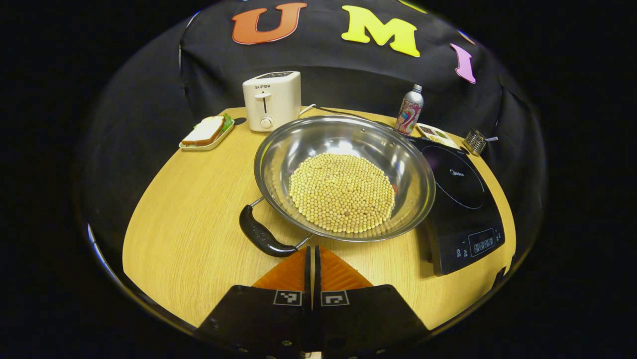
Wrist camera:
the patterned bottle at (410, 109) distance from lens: 33 cm
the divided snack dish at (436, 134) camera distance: 40 cm
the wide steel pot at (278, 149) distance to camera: 24 cm
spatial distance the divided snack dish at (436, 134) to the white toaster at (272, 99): 51 cm
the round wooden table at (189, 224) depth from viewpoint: 18 cm
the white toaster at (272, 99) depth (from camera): 28 cm
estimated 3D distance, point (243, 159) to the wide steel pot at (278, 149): 10 cm
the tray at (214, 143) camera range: 30 cm
